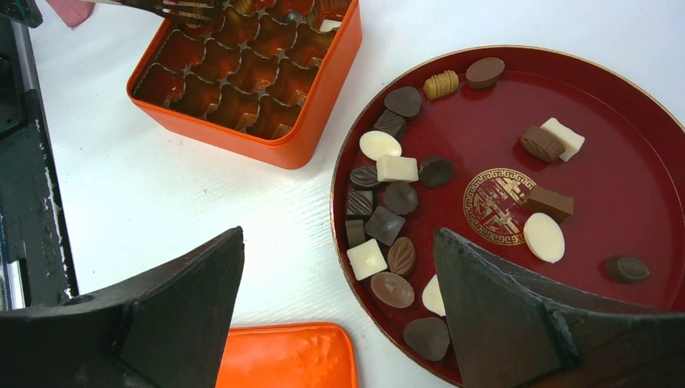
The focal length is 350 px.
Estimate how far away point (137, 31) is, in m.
0.432
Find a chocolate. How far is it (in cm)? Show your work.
Position in the image: (393, 290)
Edges: (371, 279), (413, 300)
Size in the image = sqrt((413 - 371)**2 + (300 - 279)**2) = 47 px
Real size ~ 3.7 cm
Depth = focal length * real size / size in the image = 350 * 3.7 / 47 = 27.6 cm
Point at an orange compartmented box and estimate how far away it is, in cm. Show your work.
Position in the image: (236, 81)
Edges: (157, 31), (339, 90)
Size in the image = sqrt((339 - 157)**2 + (90 - 31)**2) = 191 px
Real size ~ 19.4 cm
Depth = focal length * real size / size in the image = 350 * 19.4 / 191 = 35.5 cm
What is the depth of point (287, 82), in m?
0.347
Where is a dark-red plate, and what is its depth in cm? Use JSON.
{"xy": [621, 178], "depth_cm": 30.0}
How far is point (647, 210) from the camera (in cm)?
28.9
